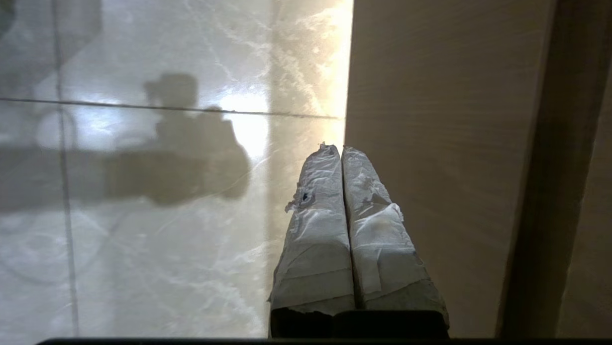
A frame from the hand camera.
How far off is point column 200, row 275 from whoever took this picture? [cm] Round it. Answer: 62
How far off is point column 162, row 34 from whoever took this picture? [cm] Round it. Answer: 56
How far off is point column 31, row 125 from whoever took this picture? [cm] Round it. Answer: 52
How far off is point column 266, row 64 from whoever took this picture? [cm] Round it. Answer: 60
